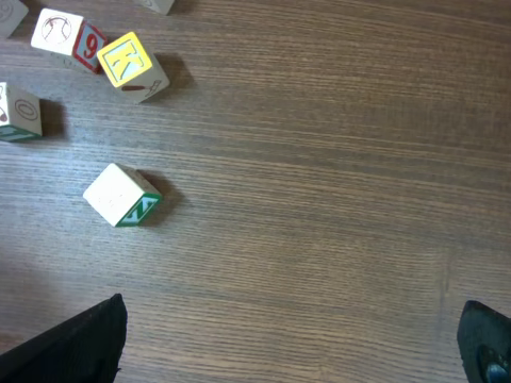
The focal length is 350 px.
If the circle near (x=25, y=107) switched sides relative to the gripper, would it end up on the camera's left?
No
After rotating this photo by 360 degrees, is the circle to the right or left of the eight cube near (x=133, y=70)?
Left
Suppose the bird cube near (x=3, y=107) is pushed on its right side, camera view. Does it slide toward the eight cube near (x=133, y=70)?
No
Would the bird cube near (x=3, y=107) survive a crop that discards everything to the right of the gripper?
Yes
